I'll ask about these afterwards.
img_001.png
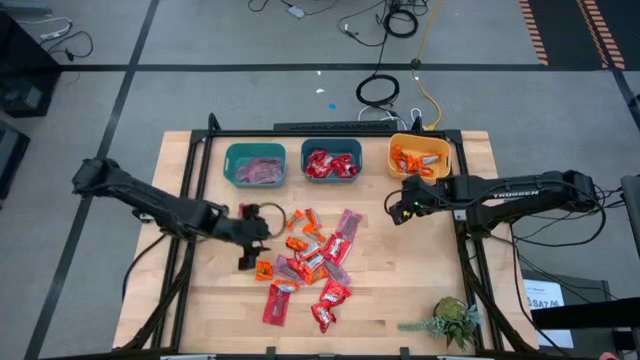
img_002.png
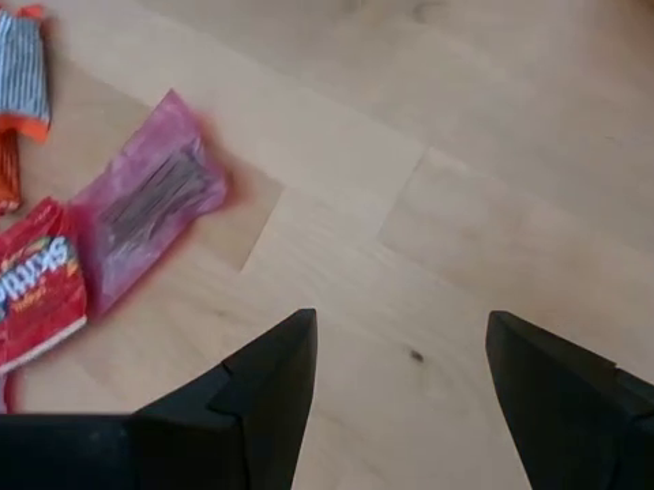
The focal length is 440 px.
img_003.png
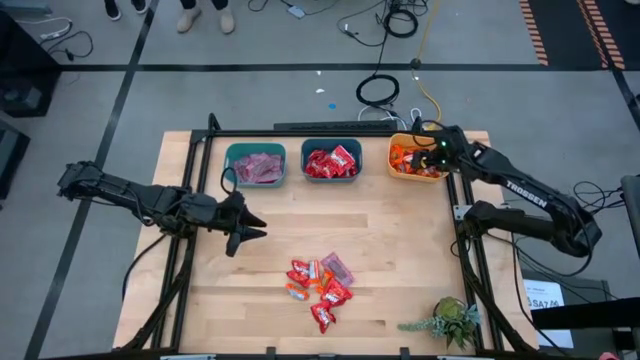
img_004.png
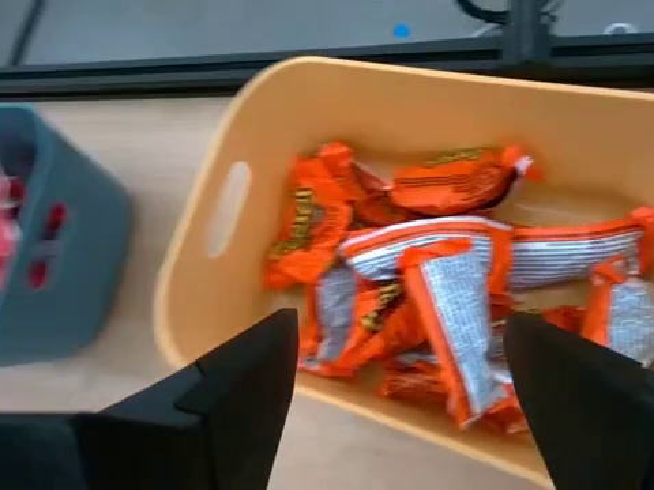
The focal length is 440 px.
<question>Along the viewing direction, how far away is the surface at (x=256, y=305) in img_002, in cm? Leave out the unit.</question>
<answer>21.3</answer>
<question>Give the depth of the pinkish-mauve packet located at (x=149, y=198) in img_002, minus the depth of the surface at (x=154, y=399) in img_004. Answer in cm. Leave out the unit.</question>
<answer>17.0</answer>
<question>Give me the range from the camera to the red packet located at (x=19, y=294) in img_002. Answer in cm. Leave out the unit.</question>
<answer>24.9</answer>
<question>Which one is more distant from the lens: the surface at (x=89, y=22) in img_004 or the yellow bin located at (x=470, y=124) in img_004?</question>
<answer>surface at (x=89, y=22) in img_004</answer>
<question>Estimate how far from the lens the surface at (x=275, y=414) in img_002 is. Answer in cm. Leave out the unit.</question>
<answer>7.3</answer>
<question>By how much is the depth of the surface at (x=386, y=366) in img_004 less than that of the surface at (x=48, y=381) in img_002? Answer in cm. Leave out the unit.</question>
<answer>5.1</answer>
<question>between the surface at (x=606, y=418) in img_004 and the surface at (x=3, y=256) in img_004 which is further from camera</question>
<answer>surface at (x=3, y=256) in img_004</answer>
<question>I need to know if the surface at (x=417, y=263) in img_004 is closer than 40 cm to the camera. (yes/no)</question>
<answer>Yes.</answer>
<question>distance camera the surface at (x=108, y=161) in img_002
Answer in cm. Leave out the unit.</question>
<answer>24.9</answer>
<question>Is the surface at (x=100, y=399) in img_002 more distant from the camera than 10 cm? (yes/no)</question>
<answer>Yes.</answer>
